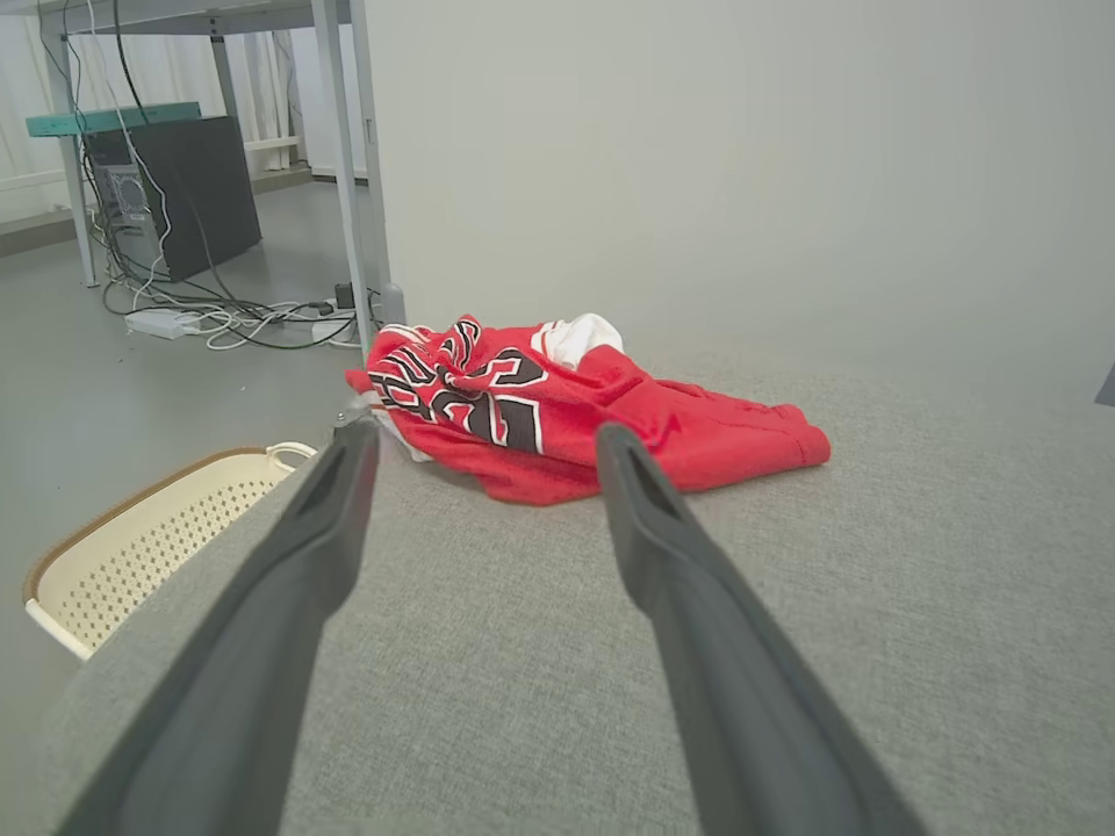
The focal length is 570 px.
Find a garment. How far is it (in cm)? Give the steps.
Position in the image: (496, 410)
Edge pixels: (380, 403), (820, 431)
Apparent size = sqrt((820 - 380)**2 + (431 - 403)**2) = 441 px
True size ~ 24.8 cm
Distance from the camera = focal length * true size / apparent size = 570 * 24.8 / 441 = 32.1 cm
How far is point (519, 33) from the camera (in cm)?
71.1
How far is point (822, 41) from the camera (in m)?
0.577
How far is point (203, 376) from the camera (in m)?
1.250
